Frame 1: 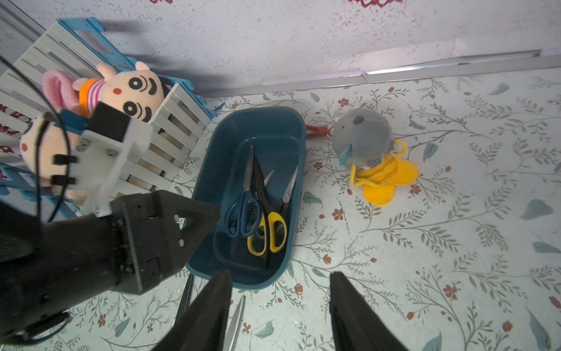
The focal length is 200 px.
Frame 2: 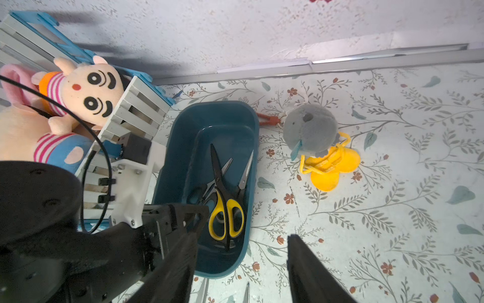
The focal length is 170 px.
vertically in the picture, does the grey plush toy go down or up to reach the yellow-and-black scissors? down
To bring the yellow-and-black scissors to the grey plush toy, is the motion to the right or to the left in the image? right
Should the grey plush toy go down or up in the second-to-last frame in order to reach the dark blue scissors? down
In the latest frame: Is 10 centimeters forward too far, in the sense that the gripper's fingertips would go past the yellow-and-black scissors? no
